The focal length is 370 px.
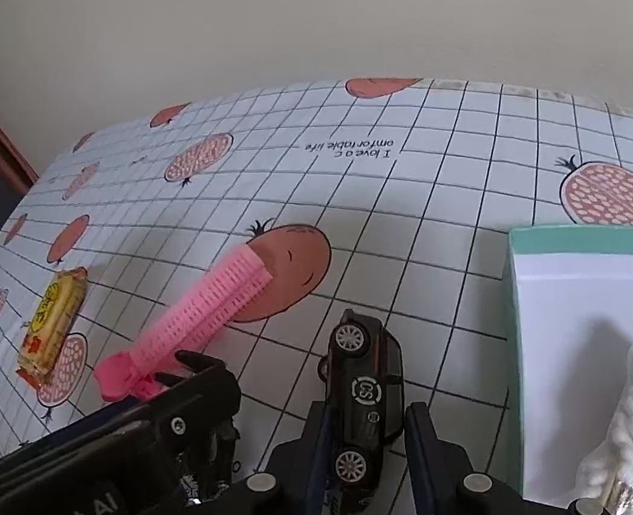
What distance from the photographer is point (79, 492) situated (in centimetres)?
4.8

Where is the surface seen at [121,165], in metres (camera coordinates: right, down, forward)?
(-0.240, -0.119, 0.404)

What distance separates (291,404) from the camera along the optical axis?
152 millimetres

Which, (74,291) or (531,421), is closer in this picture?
(531,421)

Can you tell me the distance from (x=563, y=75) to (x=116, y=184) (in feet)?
1.458

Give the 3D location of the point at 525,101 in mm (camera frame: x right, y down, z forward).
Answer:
(153, -126, 235)

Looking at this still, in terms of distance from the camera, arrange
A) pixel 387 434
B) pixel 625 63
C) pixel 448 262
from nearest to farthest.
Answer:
pixel 387 434 < pixel 448 262 < pixel 625 63

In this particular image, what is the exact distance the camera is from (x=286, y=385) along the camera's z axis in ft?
0.517

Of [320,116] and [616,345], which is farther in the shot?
[320,116]

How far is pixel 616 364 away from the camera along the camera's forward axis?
0.358ft

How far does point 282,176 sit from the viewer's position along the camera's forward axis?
0.258m

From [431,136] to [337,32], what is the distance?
0.164 meters

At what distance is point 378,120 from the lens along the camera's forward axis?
0.267 m

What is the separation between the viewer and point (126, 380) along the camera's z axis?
16.0 centimetres

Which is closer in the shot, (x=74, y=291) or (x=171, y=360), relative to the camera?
(x=171, y=360)

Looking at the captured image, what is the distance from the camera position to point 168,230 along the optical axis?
26.7 cm

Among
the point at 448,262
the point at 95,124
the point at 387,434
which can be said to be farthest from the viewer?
the point at 95,124

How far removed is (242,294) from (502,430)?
13.5 cm

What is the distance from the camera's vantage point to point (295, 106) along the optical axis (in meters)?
0.325

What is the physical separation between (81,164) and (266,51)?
354 mm

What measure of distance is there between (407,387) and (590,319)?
85 mm

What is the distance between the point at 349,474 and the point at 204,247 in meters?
0.178

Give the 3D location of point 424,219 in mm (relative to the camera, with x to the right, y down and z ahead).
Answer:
(57, -21, 191)
